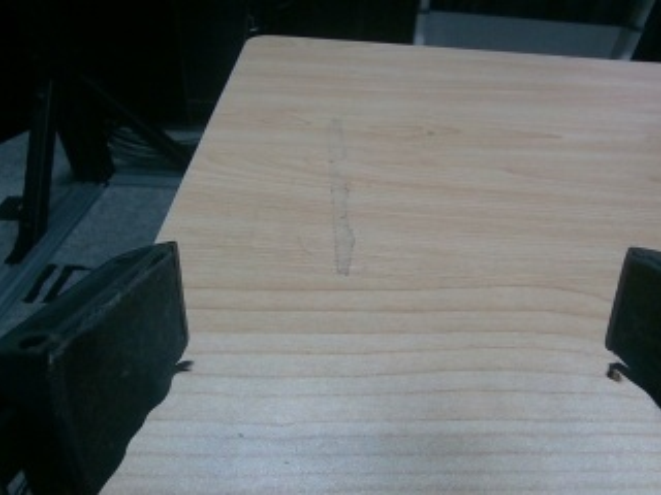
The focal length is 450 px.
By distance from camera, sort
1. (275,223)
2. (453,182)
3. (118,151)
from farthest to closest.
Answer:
(118,151)
(453,182)
(275,223)

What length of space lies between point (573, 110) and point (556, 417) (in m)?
0.294

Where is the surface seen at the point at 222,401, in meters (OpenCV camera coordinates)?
(-0.034, 0.048, 0.143)

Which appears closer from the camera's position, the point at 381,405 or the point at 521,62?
the point at 381,405

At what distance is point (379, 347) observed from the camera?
0.525 ft

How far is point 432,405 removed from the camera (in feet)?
0.468

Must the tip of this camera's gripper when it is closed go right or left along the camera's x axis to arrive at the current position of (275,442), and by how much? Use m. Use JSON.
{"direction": "left", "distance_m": 0.032}

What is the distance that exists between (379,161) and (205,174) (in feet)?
0.324

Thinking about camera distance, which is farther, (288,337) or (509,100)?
(509,100)

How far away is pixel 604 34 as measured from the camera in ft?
2.913

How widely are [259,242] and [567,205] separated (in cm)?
16.5

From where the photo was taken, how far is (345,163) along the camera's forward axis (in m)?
0.262

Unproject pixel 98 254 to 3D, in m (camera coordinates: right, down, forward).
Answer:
(-0.437, 0.014, 0.870)

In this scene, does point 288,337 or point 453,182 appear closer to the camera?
point 288,337

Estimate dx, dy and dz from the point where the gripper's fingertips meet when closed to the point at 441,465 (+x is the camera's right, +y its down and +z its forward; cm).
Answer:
(1.6, 5.6, 1.5)

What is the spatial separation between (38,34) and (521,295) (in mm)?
976

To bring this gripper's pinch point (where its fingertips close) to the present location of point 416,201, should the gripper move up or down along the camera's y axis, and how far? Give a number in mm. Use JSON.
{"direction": "up", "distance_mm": 32}

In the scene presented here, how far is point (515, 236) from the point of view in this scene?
21.4cm

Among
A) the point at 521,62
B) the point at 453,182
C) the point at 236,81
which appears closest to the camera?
the point at 453,182

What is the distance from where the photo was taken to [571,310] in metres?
0.177

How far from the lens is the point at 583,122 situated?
329 mm

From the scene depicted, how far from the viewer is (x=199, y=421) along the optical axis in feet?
0.450

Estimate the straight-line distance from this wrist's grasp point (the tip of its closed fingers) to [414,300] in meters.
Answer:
0.069

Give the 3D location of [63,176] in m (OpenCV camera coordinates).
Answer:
(-0.618, -0.165, 1.071)

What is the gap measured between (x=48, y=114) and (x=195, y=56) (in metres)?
0.400

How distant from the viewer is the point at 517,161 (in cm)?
27.4

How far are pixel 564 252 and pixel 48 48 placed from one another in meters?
0.973
